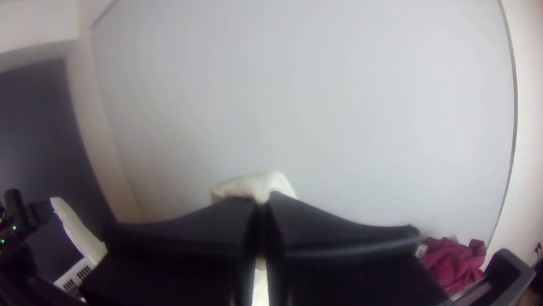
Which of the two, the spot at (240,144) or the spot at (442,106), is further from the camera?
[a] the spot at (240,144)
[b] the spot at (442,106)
[a] the spot at (240,144)
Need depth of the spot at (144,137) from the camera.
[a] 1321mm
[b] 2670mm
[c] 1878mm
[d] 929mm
[d] 929mm
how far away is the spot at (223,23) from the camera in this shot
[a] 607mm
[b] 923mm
[a] 607mm
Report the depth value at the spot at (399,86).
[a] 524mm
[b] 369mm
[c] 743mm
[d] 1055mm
[a] 524mm
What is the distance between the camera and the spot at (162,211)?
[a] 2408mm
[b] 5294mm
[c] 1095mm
[c] 1095mm
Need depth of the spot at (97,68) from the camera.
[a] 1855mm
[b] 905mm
[b] 905mm
